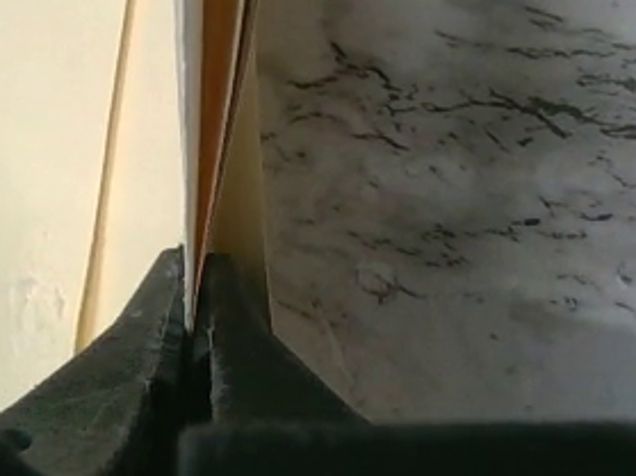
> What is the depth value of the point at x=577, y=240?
roughly 5.8 inches
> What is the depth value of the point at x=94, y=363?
roughly 3.8 inches
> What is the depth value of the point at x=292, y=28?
roughly 6.5 inches
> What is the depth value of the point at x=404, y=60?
roughly 6.2 inches
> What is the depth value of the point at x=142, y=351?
roughly 4.0 inches
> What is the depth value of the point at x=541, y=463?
roughly 1.4 inches
